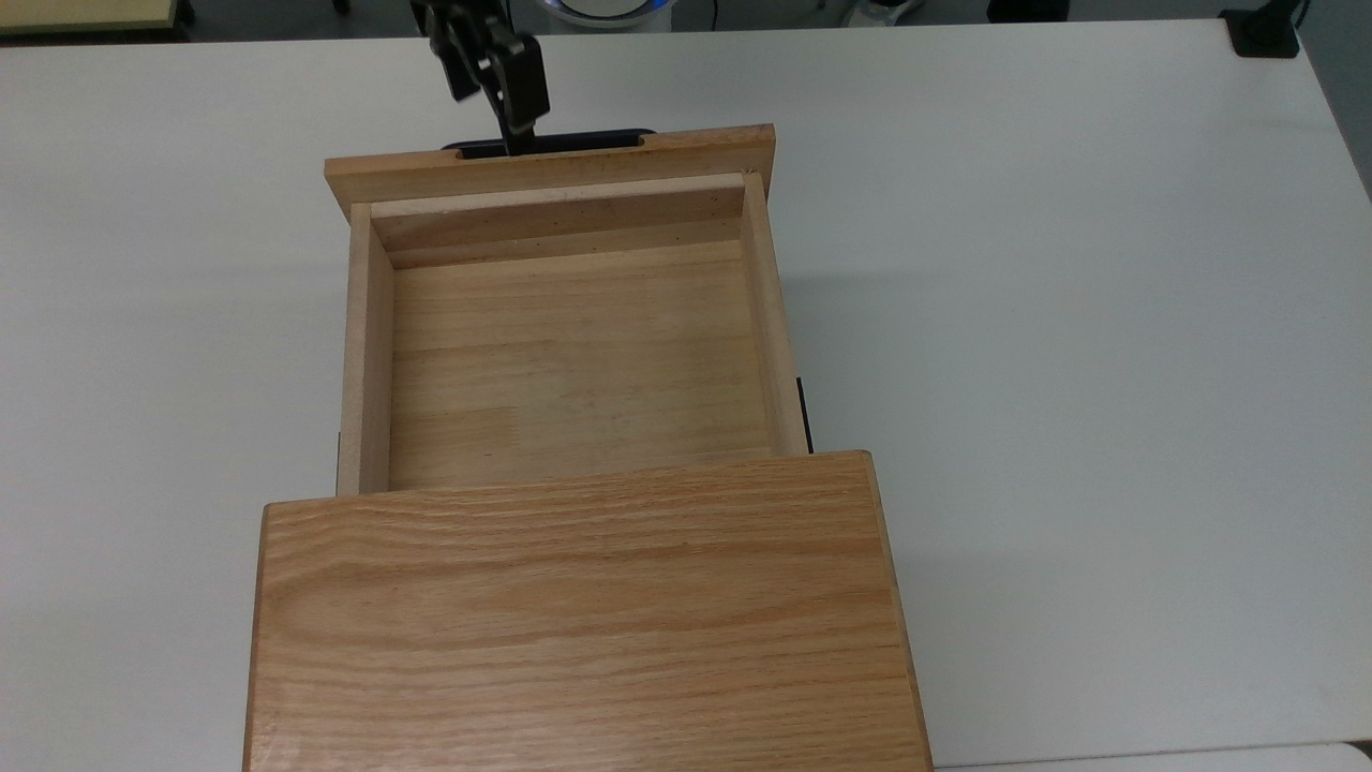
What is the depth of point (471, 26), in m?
0.59
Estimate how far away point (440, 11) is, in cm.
61.3
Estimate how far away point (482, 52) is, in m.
0.61
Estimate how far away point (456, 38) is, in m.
0.60
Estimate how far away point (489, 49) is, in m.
0.61
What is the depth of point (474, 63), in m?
0.61
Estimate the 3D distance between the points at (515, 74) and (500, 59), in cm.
1.4
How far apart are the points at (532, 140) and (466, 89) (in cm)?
8.3
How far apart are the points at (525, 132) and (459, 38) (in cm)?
7.7
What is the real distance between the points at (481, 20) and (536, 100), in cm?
6.0
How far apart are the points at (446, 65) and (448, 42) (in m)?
0.02
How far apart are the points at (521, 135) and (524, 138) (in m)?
0.004
